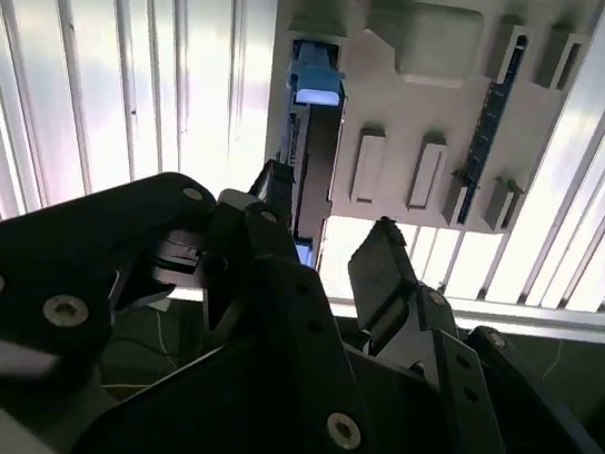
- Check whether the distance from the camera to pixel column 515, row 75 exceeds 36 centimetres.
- no
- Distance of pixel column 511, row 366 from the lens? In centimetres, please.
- Roughly 10.4 centimetres from the viewpoint.
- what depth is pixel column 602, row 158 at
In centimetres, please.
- 34.8 centimetres or so.
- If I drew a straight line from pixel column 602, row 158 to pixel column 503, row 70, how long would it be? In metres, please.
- 0.130 metres
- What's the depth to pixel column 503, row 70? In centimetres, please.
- Looks like 29.0 centimetres.
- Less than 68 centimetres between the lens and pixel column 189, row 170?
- yes
